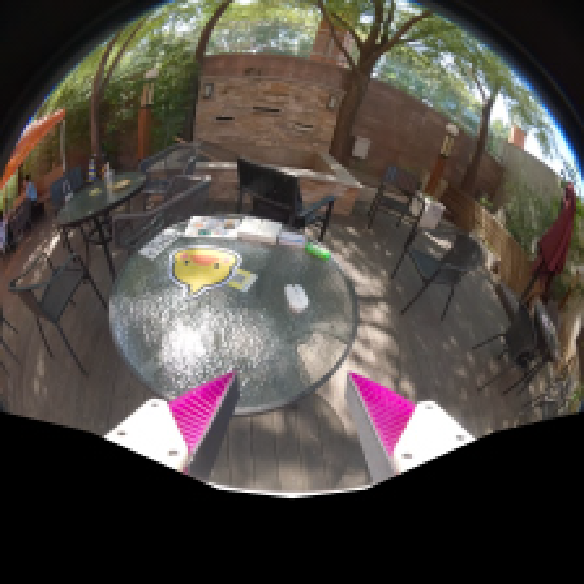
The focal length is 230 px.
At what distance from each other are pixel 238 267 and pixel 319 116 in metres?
4.067

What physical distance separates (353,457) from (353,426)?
0.630ft

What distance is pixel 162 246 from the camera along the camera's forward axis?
2.351 feet

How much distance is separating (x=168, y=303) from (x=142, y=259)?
243 millimetres

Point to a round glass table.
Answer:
[222, 340]

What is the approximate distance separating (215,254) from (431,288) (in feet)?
7.437

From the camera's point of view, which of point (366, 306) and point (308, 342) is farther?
point (366, 306)

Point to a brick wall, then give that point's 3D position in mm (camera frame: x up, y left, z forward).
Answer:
(269, 105), at (3295, 399, 3010)

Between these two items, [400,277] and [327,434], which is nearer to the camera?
[327,434]

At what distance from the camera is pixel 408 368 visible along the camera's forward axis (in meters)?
1.408

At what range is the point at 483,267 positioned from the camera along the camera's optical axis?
10.004 ft

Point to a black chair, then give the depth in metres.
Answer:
(269, 189), 1.267 metres

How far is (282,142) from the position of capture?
3.581 m

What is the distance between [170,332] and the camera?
19.87 inches

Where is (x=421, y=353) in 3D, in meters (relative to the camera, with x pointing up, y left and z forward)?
(-0.482, -1.000, 1.524)

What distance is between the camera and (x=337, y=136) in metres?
3.490

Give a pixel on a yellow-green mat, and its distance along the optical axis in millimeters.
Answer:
(204, 264), 695 millimeters

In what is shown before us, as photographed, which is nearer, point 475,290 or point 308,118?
point 475,290

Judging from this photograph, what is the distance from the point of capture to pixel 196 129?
3.132 metres

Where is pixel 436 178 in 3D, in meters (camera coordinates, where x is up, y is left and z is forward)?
(2.136, -2.737, 3.269)

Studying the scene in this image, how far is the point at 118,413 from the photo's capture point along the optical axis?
0.820 metres
